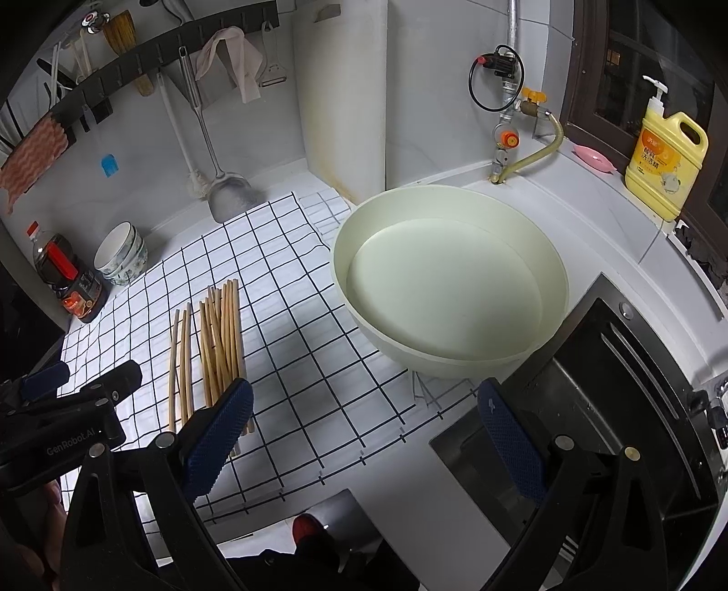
[request] Depth reading at the spot at pixel (176, 148)? A rough figure will do. Say it as you would aloud.
[reply] fifteen inches
[request] Estimate the true distance between the spot at pixel (176, 148) and the spot at pixel (534, 163). A rough figure will do. Say it as you would aloud.
[reply] twenty-nine inches
[request] I need the actual distance from the spot at pixel (267, 132) to the spot at pixel (281, 241), not the on-screen one. A rough figure will do. Say it as you would aloud.
[reply] eleven inches
[request] Less than 35 inches between the lens and the spot at pixel (267, 132)? True or false?
[reply] true
[request] How far into the scene is the spot at pixel (474, 148), counting from the camera? A rough figure will do. Say it as you would aloud.
[reply] nineteen inches
[request] Could you check if the spot at pixel (240, 230) is closer to the camera than 30 inches? True or false?
[reply] true
[request] What distance is the spot at pixel (421, 213) from the camera at? A rough figure will do. Say it as you would aloud.
[reply] sixteen inches
[request] Compute the norm of the vector from the spot at pixel (474, 148) to the spot at pixel (421, 213). A rough figure will do. Say it as you would aloud.
[reply] nine inches
